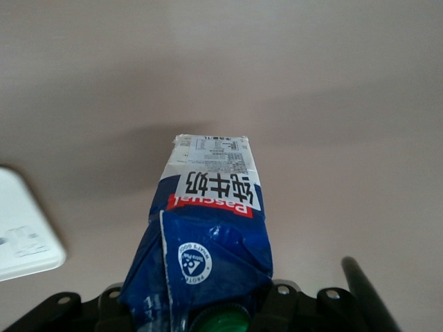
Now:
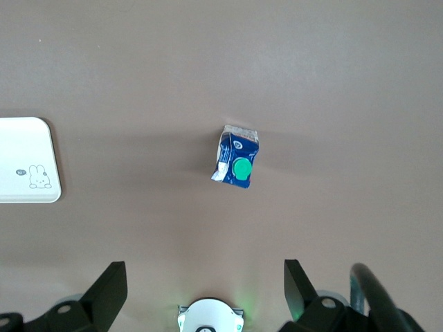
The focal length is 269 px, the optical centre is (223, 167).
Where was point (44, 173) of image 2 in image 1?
[33, 235]
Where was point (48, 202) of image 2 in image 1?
[50, 268]
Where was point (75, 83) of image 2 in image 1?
[39, 103]
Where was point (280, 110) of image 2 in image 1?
[352, 87]
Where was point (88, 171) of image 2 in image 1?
[95, 219]
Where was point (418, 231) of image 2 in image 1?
out of view
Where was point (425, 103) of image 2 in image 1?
out of view
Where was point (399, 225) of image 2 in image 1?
out of view
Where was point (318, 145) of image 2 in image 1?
[401, 124]
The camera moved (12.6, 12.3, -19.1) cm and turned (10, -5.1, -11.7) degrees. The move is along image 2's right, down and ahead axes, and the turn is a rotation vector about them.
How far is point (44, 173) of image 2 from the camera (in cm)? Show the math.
In image 1: (33, 235)
Lens distortion: small
With the camera's turn undone = (33, 235) rotated by (-10, 5.1, 11.7) degrees = (45, 243)
Parallax in y = 243 − 173 = 70 px
Pixels from centre = 243 − 167 = 76 px
Depth = (focal length × move down − pixels from centre × move ahead) / parallax = (269 × 12.3 − 76 × (-19.1)) / 70 = (3308.7 − (-1451.6)) / 70 = 4760.3 / 70 = 68.0 cm
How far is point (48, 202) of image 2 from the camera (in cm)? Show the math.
In image 1: (50, 268)
Lens distortion: small
With the camera's turn undone = (50, 268) rotated by (-10, 5.1, 11.7) degrees = (50, 281)
Parallax in y = 281 − 202 = 79 px
Pixels from centre = 281 − 167 = 114 px
Depth = (focal length × move down − pixels from centre × move ahead) / parallax = (269 × 12.3 − 114 × (-19.1)) / 79 = (3308.7 − (-2177.4)) / 79 = 5486.1 / 79 = 69.4 cm
